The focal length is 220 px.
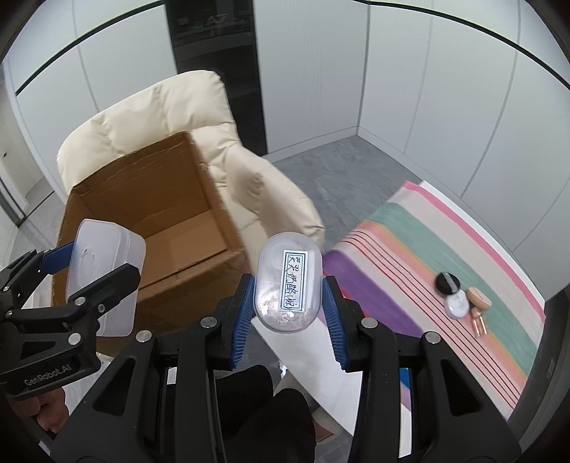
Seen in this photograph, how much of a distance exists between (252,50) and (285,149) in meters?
0.64

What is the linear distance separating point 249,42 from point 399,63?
829 millimetres

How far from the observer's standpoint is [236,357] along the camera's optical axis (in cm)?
6.8

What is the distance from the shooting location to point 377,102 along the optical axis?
1174 mm

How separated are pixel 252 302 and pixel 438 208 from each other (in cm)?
50.6

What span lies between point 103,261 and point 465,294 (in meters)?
0.49

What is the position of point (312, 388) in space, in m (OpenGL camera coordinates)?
(0.037, -0.229, -0.242)

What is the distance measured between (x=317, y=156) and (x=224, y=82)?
74.1 centimetres

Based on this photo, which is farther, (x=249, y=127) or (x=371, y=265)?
(x=249, y=127)

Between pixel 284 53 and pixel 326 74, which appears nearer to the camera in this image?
pixel 284 53

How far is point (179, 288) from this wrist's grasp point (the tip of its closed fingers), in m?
0.11

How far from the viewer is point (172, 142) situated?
1.137 ft

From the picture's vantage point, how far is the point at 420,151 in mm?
1088

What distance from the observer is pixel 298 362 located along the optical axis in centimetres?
26.8

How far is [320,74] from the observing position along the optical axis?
1.00 metres

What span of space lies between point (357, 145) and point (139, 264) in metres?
1.53

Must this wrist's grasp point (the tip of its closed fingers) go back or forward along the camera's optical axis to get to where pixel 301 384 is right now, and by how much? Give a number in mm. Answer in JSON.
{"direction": "forward", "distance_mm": 119}

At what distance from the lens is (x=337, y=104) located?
3.987 feet

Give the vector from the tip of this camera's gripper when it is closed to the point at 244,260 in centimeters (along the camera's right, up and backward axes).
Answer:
(-4.0, 0.3, -7.1)

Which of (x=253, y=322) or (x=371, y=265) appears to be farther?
(x=371, y=265)

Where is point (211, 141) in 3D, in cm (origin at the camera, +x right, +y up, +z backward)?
(-18.7, 20.8, -49.8)

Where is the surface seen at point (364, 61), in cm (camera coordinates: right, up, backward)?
(49.8, 104.4, -104.5)

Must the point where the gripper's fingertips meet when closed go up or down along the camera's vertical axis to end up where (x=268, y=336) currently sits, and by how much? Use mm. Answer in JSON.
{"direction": "down", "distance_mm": 129}

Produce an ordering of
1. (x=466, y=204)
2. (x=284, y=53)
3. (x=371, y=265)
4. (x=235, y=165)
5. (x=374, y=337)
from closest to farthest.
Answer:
(x=374, y=337) → (x=371, y=265) → (x=235, y=165) → (x=284, y=53) → (x=466, y=204)

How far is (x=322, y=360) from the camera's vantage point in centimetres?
26.8

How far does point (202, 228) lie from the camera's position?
1.541 feet

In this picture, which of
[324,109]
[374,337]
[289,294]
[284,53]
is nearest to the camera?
[374,337]
